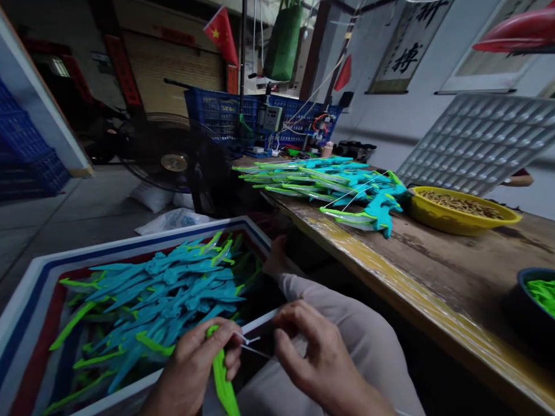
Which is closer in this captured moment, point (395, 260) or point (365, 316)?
point (365, 316)

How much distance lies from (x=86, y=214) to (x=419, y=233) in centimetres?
233.2

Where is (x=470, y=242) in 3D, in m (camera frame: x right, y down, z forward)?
(0.677, 0.162, 0.647)

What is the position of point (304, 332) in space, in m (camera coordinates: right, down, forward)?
(0.032, 0.198, 0.217)

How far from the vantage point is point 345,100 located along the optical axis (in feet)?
8.726

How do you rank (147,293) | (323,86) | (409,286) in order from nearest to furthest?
(409,286)
(147,293)
(323,86)

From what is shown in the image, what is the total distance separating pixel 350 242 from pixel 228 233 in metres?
0.706

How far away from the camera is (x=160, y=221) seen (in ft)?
4.583

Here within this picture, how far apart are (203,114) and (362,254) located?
1468 mm

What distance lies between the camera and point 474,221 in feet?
2.017

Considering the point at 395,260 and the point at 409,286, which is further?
the point at 395,260

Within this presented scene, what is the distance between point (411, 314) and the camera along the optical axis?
38.2cm

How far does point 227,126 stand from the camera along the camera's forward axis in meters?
1.364

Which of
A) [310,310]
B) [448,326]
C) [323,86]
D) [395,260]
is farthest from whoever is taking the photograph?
[323,86]

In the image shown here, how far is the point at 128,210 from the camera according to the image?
5.339 feet

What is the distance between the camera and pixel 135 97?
12.940 ft

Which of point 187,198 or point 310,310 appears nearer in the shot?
point 310,310

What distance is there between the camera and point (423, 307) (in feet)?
1.224

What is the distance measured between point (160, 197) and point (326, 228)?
155.4 cm

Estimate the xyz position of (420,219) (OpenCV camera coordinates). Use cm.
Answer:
(55.9, 5.9, 71.8)

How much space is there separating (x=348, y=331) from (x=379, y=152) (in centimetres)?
292.3

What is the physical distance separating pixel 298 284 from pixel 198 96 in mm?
1565

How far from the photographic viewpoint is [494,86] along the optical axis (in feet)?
5.193
